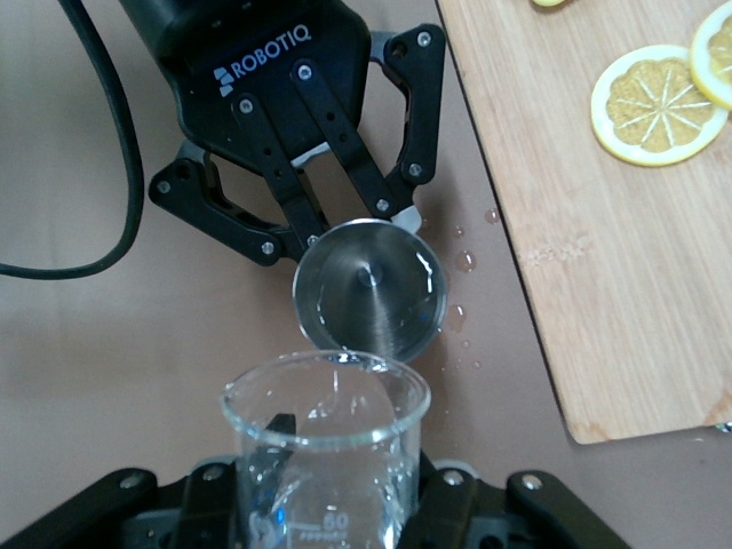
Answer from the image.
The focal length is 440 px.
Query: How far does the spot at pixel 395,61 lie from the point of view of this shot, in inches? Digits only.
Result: 6.5
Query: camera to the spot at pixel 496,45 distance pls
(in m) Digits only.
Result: 0.241
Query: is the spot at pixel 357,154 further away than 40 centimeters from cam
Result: No
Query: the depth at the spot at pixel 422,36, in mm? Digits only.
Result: 163
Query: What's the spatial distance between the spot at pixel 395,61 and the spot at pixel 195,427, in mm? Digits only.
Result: 259
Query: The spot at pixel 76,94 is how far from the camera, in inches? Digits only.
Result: 14.7
